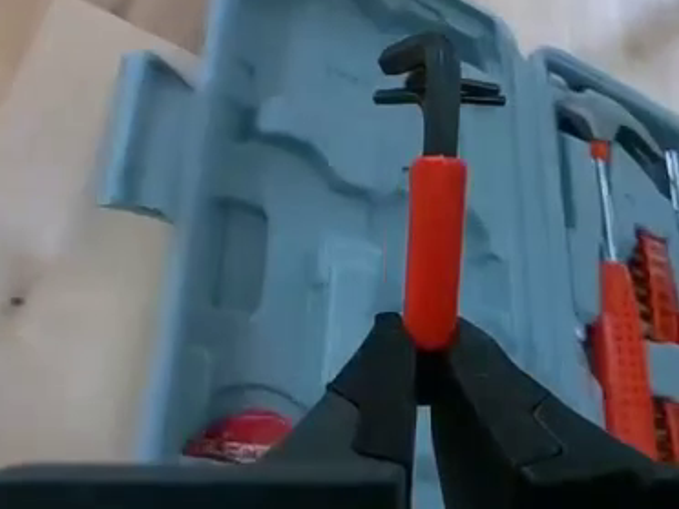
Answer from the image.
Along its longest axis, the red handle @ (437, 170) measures 3.0 centimeters.
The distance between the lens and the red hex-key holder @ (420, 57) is 10.6 centimeters.
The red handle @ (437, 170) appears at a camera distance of 9.1 centimeters.
